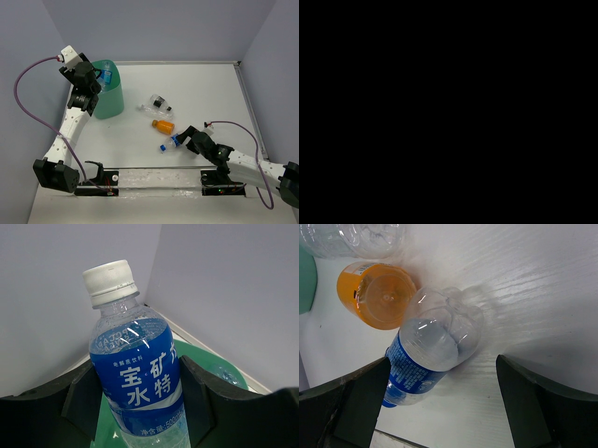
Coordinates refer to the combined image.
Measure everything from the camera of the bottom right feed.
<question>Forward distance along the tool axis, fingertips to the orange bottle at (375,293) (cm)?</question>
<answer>Approximately 5.4 cm.</answer>
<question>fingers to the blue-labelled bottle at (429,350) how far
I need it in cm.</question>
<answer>Approximately 1.8 cm.</answer>
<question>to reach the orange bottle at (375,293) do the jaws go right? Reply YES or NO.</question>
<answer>NO.</answer>
